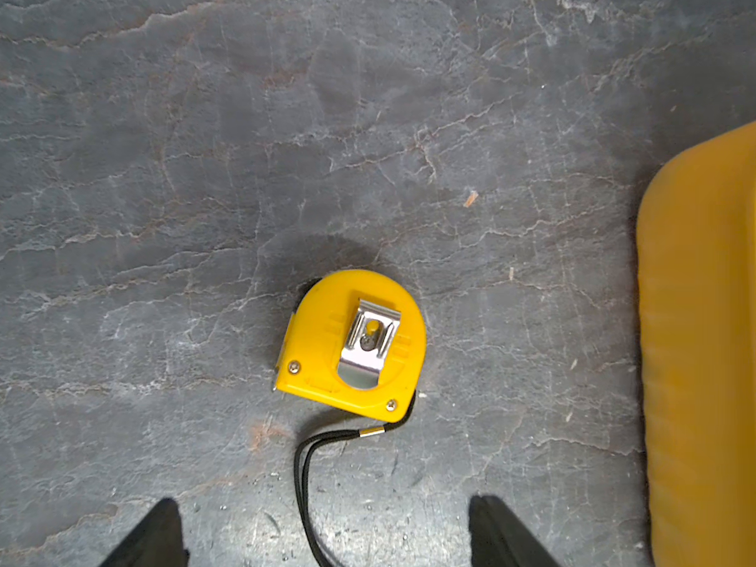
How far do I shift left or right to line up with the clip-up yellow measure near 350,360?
right by 1.2 cm
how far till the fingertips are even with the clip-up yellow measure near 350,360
about 7.5 cm
